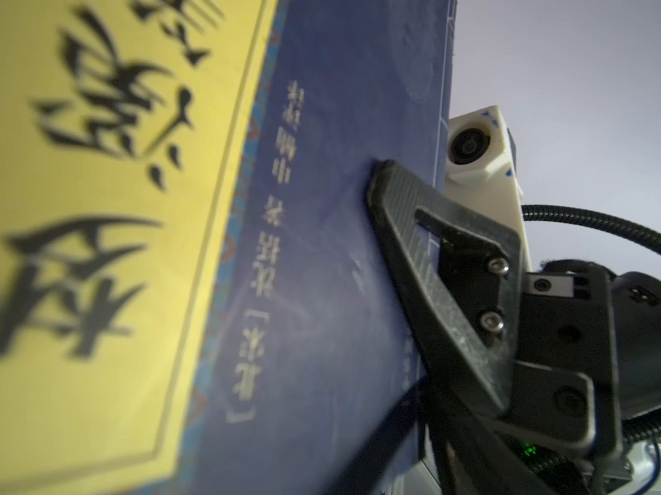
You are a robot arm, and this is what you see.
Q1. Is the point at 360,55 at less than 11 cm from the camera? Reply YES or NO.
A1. YES

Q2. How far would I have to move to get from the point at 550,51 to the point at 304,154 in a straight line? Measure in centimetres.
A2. 67.4 cm

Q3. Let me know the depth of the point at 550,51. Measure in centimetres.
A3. 50.5 cm

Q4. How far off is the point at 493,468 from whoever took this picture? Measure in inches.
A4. 2.5 in

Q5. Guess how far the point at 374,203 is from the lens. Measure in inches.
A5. 2.8 in

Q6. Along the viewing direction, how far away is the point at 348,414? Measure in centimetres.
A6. 6.6 cm

